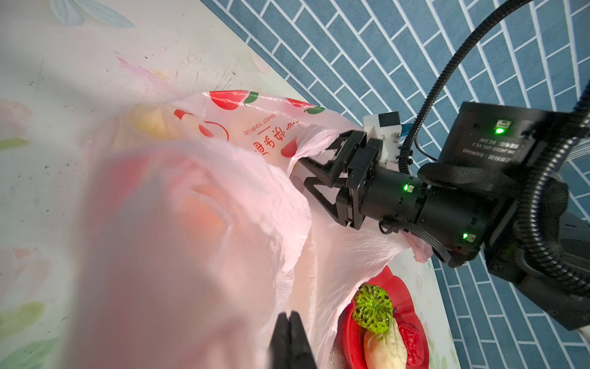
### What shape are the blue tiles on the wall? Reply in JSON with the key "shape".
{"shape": "rectangular"}

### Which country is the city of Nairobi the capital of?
Nairobi is the capital of Kenya.

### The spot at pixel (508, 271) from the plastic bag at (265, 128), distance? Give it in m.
0.253

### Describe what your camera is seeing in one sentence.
A black robot arm's gripper is holding the edge of a pale, thin plastic bag with red and green printing, on a light floral surface beside a red dish, with blue brick-patterned tiling behind.

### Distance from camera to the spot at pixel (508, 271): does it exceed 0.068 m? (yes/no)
Yes

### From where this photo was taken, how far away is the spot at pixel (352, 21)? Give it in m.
0.456

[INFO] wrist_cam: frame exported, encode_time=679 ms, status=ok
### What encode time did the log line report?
The log line reported an encode time of 679 ms.

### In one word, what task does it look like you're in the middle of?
Bagging

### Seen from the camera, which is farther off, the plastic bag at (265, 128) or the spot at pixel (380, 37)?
spot at pixel (380, 37)

